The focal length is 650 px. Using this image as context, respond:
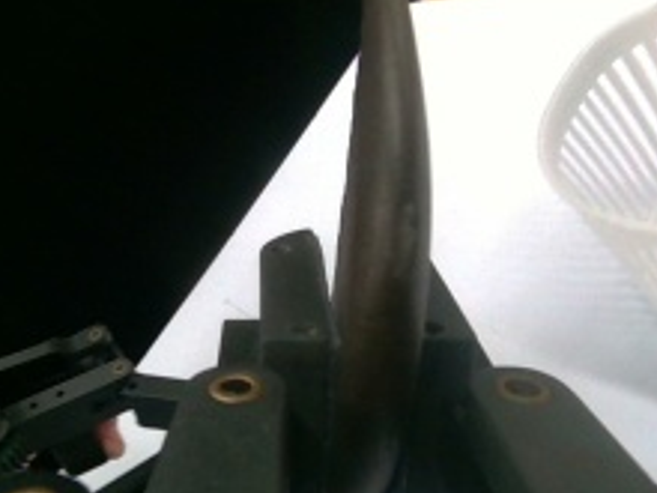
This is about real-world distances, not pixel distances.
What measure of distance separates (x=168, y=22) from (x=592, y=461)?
1189mm

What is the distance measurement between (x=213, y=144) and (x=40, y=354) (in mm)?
1022

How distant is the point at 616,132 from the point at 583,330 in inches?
3.42

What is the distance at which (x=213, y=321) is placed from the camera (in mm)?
488

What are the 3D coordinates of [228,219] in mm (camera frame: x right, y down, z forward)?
(-200, -53, 1279)

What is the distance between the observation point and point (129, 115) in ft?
3.667

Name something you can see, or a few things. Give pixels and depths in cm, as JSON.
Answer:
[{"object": "curved dark blade", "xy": [383, 240], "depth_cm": 7.1}]

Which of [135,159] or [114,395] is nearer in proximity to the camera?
[114,395]

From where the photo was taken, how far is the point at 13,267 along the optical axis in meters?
1.041

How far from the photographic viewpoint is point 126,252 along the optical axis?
3.806 feet

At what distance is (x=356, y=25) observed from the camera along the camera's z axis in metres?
1.393

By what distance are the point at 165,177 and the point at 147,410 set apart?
0.996m

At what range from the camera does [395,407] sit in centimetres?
7.5

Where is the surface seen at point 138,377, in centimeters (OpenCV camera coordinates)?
(-7.0, 4.9, 23.5)

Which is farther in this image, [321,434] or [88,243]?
[88,243]

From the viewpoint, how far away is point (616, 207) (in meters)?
0.278

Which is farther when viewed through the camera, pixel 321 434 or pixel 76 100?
pixel 76 100

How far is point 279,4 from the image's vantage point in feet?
4.158
